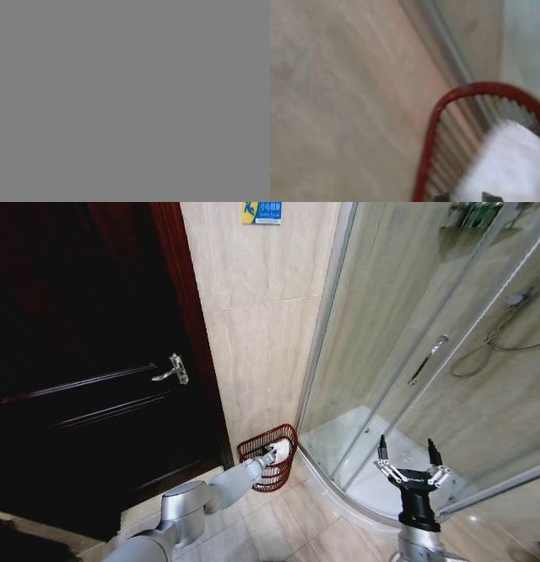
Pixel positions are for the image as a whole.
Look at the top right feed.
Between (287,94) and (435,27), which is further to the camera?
(435,27)

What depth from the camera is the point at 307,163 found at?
278 mm

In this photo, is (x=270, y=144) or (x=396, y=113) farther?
(x=396, y=113)

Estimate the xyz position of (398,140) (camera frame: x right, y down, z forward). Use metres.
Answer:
(-0.009, 0.044, 0.380)

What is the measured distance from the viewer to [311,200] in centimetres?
27.3

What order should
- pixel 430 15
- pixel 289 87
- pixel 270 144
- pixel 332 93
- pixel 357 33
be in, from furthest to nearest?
pixel 430 15 > pixel 357 33 > pixel 332 93 > pixel 289 87 > pixel 270 144

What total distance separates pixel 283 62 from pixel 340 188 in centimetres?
11.3

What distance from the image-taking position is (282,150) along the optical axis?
264 mm

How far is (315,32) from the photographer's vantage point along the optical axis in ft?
1.034

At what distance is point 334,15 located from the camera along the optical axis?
0.340 m

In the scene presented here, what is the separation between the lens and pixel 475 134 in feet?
1.579

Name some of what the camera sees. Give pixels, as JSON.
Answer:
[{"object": "towel", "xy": [518, 165]}]

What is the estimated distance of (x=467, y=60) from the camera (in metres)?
0.489

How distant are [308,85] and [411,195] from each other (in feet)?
0.583

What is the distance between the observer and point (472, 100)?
51.4 centimetres

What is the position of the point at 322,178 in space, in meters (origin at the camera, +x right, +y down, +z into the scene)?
(-0.084, 0.061, 0.286)

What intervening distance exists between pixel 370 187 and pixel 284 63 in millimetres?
139

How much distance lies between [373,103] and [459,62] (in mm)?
197
